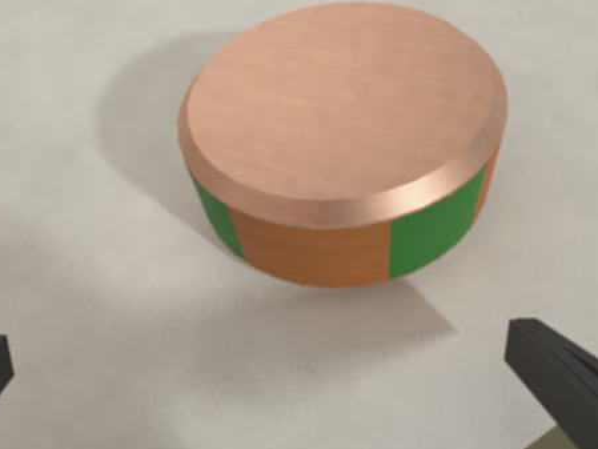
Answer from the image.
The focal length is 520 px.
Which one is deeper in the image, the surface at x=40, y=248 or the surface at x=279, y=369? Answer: surface at x=40, y=248
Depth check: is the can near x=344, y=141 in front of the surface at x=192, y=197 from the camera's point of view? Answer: yes
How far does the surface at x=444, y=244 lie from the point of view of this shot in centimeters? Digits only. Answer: 13.2
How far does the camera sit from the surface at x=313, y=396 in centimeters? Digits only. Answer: 12.2
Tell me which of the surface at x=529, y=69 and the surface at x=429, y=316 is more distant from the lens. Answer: surface at x=529, y=69
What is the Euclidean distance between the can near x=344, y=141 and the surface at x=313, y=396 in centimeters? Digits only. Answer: 6.0
